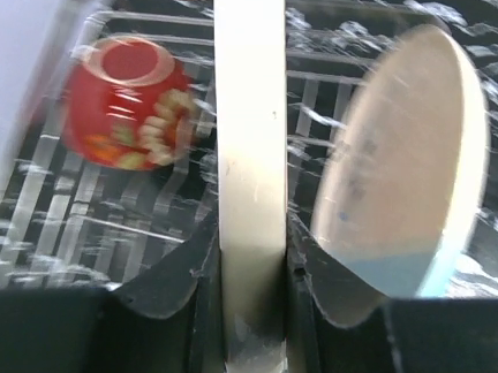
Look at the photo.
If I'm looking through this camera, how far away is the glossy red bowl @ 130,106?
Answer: ~33.1cm
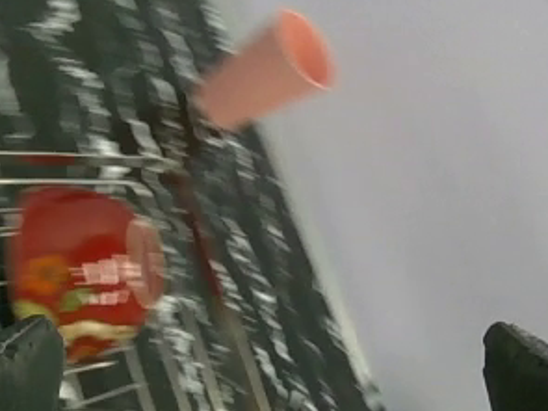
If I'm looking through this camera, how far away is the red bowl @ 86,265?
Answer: ~42.4cm
